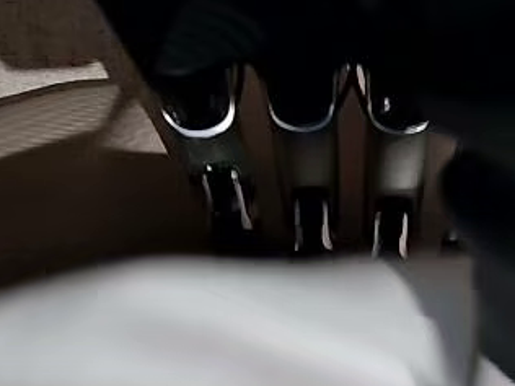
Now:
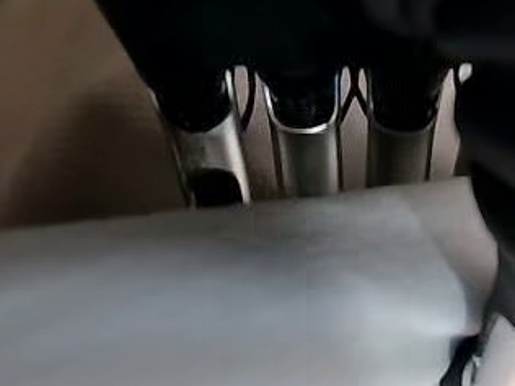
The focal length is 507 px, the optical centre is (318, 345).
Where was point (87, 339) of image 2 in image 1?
out of view
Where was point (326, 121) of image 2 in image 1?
on the gripper
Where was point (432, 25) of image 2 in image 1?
on the gripper
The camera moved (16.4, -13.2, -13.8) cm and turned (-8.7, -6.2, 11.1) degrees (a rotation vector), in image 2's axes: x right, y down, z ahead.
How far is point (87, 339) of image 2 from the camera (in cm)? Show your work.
In image 1: out of view, so can't triangulate
Estimated depth ≈ 11.5 cm
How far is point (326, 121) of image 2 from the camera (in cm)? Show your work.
In image 1: it moves with the camera, so can't triangulate
Estimated depth ≈ 13.5 cm
